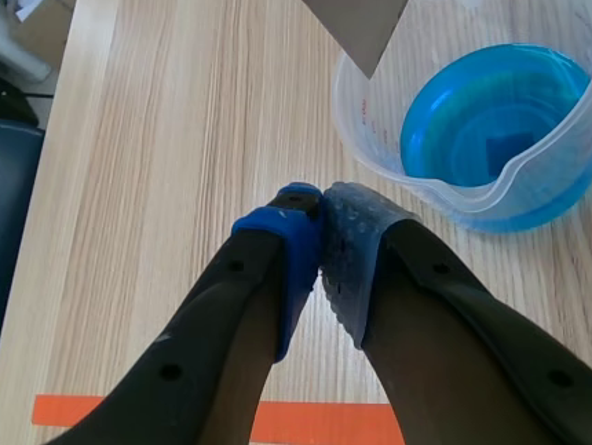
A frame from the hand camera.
If you measured straight from the spot at pixel 471,375 to the spot at pixel 245,321 with a ruler, what would you get? Roughly is fine. Answer in a sentence.

From the spot at pixel 471,375 to the spot at pixel 245,321 it is 0.03 m.

From the spot at pixel 304,385, how far is the spot at pixel 21,251? Roughly is fine. Answer in a sentence.

The actual distance between the spot at pixel 304,385 and the spot at pixel 21,251 is close to 0.30 m.

Based on this photo, what's the distance between the spot at pixel 102,58 and the spot at pixel 489,29? Roughly is fine. Answer in a sentence.

The distance of the spot at pixel 102,58 from the spot at pixel 489,29 is about 0.38 m.

Where along the depth axis is the spot at pixel 471,375, counting from the camera? Roughly is fine. Answer in a sentence.

The camera is separated from the spot at pixel 471,375 by 0.08 m.

Camera distance of the spot at pixel 489,29? Roughly is fine. Answer in a sentence.

The distance between the camera and the spot at pixel 489,29 comes out to 0.22 m.

